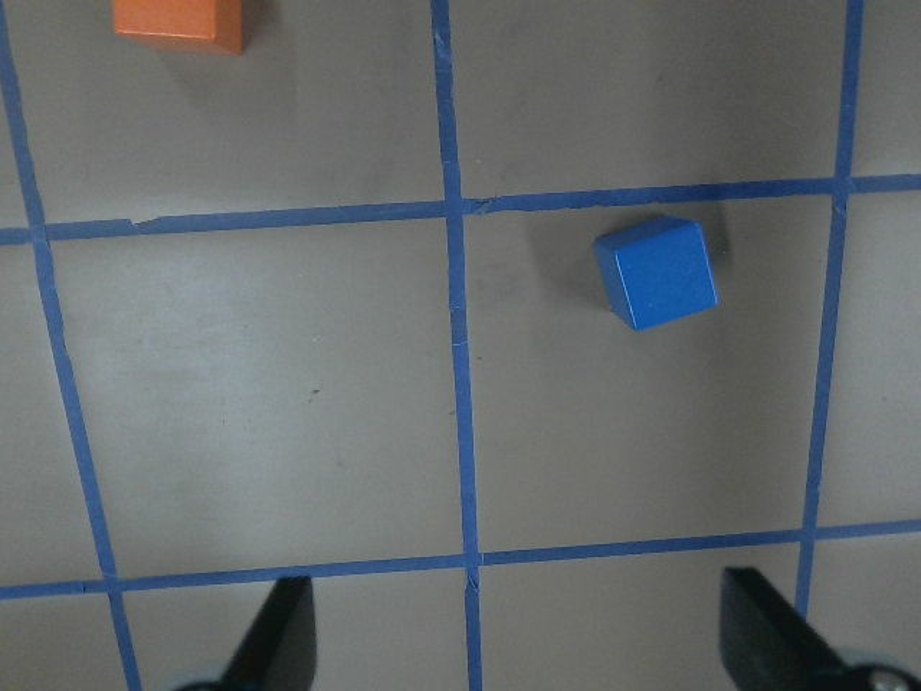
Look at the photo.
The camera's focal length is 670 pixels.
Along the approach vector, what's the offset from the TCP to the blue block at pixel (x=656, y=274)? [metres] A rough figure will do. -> 0.21 metres
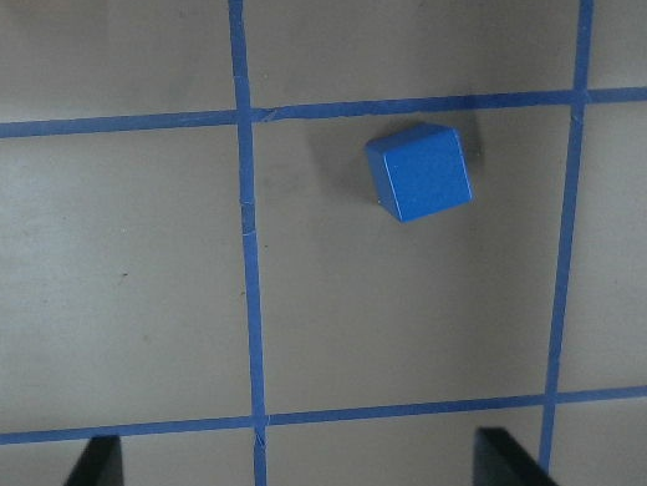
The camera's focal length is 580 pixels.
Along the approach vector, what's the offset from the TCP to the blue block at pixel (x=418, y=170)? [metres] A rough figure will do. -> 0.21 metres
